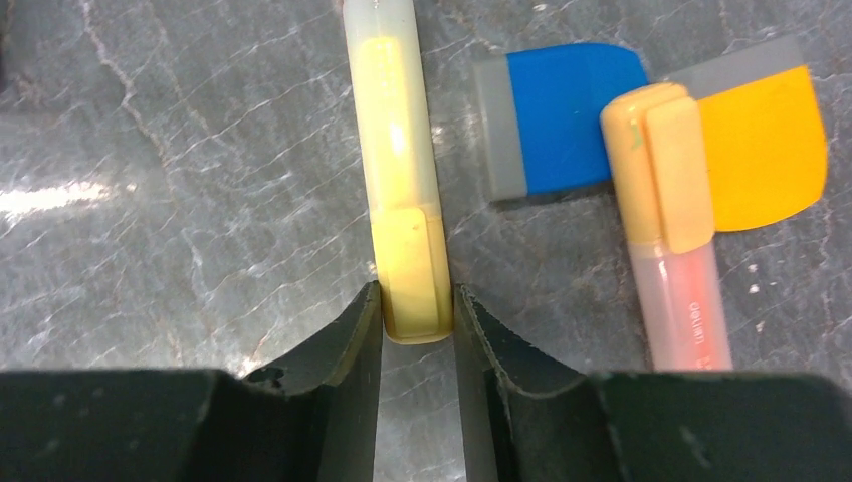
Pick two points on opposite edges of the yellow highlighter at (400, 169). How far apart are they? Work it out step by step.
Real span ≈ 2.3 cm
Edge pixels: (364, 174), (434, 165)
Span in the image = √((434 - 364)² + (174 - 165)²) = 71 px
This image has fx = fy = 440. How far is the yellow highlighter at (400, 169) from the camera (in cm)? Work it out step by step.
Depth = focal length · real span / span in the image = 440 · 2.3 / 71 = 14.3 cm
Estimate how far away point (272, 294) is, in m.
0.16
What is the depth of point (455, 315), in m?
0.13
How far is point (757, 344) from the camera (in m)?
0.15
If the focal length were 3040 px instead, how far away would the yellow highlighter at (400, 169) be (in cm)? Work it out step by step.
Depth = focal length · real span / span in the image = 3040 · 2.3 / 71 = 98.5 cm
